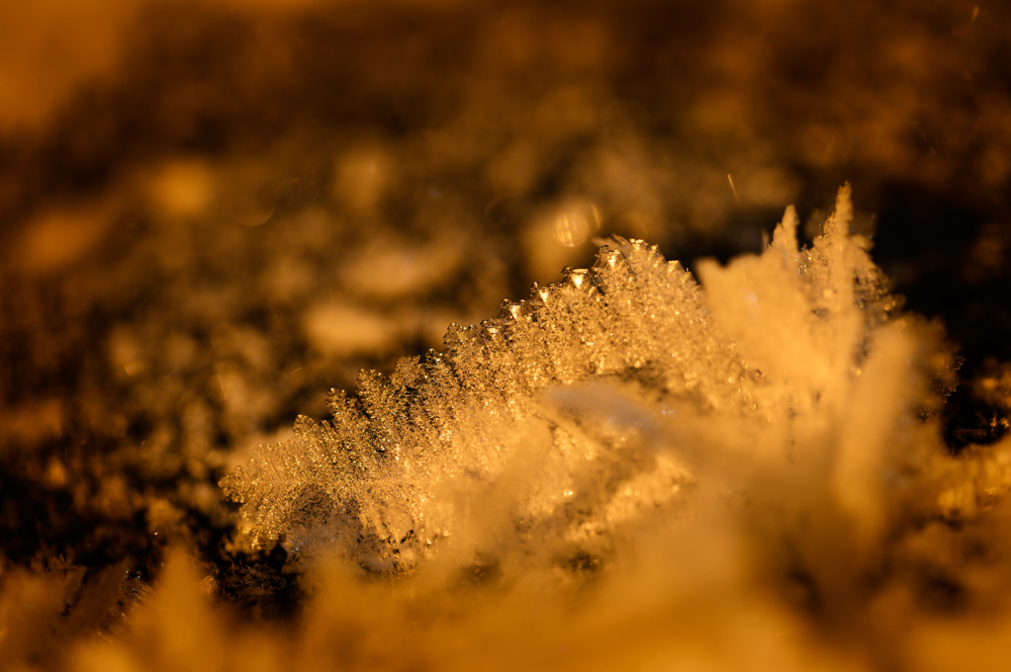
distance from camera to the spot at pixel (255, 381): 1 inch.
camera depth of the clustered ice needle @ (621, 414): 1 inch.
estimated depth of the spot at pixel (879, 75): 1 inch.
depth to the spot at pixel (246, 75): 1 inch.
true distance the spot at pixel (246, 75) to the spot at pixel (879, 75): 1 inch.
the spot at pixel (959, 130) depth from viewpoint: 1 inch.
